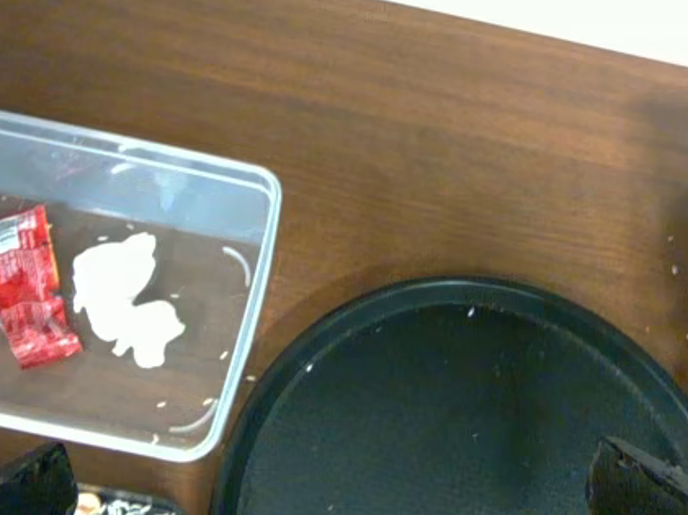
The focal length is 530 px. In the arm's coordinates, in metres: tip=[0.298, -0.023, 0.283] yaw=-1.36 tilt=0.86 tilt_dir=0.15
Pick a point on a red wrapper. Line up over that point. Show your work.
Red wrapper: at (26, 288)
Where the gripper would land: (301, 493)
Gap right in the image ~ -0.206 m
Gap up in the image ~ 0.136 m
Image right, in the arm's axes = (cos(yaw), sin(yaw)) = (cos(-1.36), sin(-1.36)) = (0.209, -0.978)
Image up, in the arm's axes = (-sin(yaw), cos(yaw)) = (0.978, 0.209)
Move = gap right * image right + gap up * image up = -0.206 * (0.209, -0.978) + 0.136 * (0.978, 0.209) = (0.090, 0.230) m
Target = tip + move = (0.298, -0.023) + (0.090, 0.230) = (0.388, 0.207) m
Length of the move = sqrt(0.090**2 + 0.230**2) = 0.247 m
Lined up before the move (within 0.02 m)? 0.247 >= 0.02, so no
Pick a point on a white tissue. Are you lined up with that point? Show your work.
White tissue: at (128, 300)
Where the gripper would land: (301, 493)
Gap right in the image ~ -0.130 m
Gap up in the image ~ 0.128 m
Image right, in the arm's axes = (cos(yaw), sin(yaw)) = (cos(-1.36), sin(-1.36)) = (0.209, -0.978)
Image up, in the arm's axes = (-sin(yaw), cos(yaw)) = (0.978, 0.209)
Move = gap right * image right + gap up * image up = -0.130 * (0.209, -0.978) + 0.128 * (0.978, 0.209) = (0.098, 0.154) m
Target = tip + move = (0.298, -0.023) + (0.098, 0.154) = (0.396, 0.131) m
Length of the move = sqrt(0.098**2 + 0.154**2) = 0.183 m
Lined up (within 0.02 m)? 0.183 >= 0.02, so no
